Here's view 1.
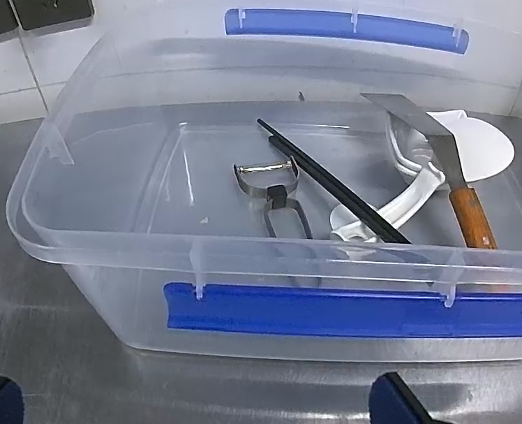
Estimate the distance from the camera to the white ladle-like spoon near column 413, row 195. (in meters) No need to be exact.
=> Around 0.34 metres.
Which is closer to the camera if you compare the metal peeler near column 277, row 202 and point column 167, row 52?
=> The metal peeler near column 277, row 202 is nearer.
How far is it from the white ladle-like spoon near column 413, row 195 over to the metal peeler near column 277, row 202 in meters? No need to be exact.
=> ~0.12 metres
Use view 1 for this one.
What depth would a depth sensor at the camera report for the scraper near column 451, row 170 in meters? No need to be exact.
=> Around 0.34 metres.
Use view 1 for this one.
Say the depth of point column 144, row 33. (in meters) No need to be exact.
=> 0.42 metres from the camera.
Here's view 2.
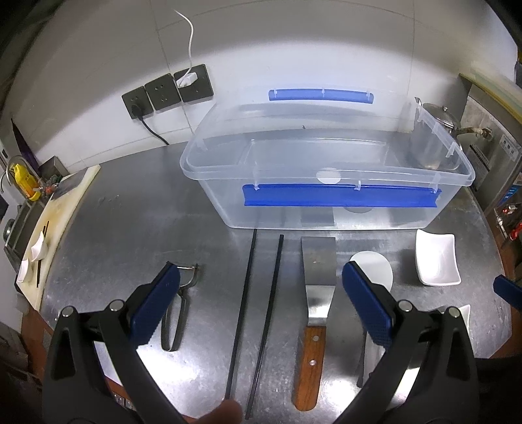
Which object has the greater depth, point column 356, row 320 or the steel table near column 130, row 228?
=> Probably the steel table near column 130, row 228.
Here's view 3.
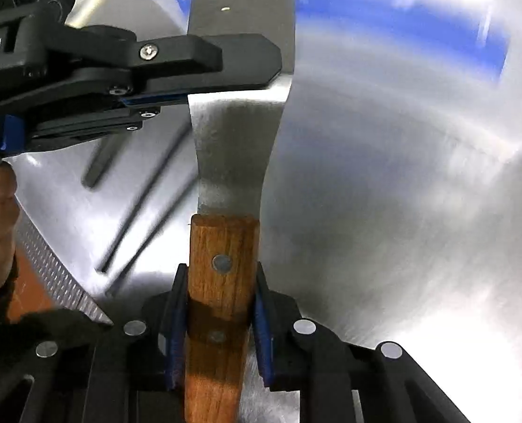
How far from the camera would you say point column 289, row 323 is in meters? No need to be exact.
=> Maybe 0.08 metres.
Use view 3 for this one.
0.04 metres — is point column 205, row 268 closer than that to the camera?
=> No.
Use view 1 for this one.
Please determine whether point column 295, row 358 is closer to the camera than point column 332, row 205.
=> Yes.
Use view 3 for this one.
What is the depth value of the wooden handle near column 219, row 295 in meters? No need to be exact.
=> Looks like 0.09 metres.
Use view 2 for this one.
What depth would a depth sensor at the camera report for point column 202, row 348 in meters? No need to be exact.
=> Estimated at 0.22 metres.
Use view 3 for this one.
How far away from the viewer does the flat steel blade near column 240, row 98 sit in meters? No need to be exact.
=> 0.08 metres.
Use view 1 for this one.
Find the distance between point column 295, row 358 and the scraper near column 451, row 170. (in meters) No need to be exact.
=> Roughly 0.20 metres.
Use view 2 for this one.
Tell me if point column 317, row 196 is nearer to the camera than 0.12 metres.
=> No.
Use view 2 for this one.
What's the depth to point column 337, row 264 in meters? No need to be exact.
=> Its depth is about 0.26 metres.
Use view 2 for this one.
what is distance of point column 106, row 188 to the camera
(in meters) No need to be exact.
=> Its depth is about 0.49 metres.
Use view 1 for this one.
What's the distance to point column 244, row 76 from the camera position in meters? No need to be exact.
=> Somewhere near 0.47 metres.
